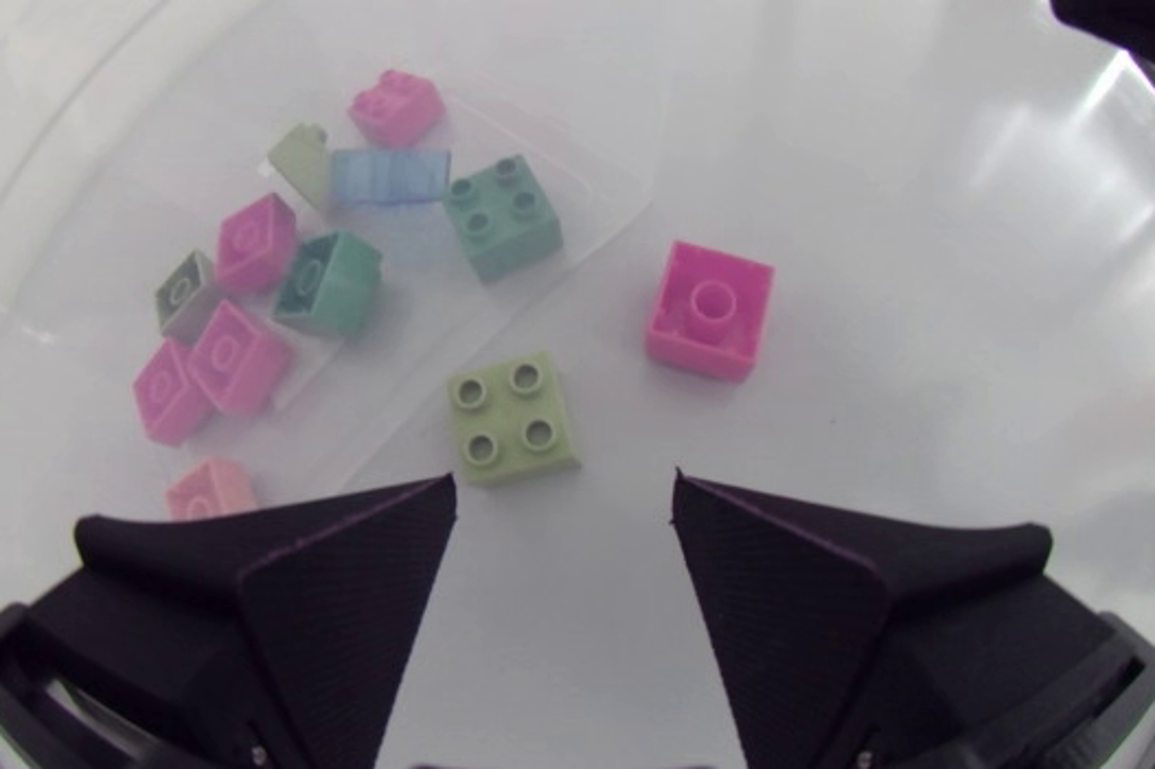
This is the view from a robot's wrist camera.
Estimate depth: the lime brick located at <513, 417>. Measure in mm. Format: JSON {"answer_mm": 134}
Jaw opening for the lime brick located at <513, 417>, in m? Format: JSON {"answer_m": 0.031}
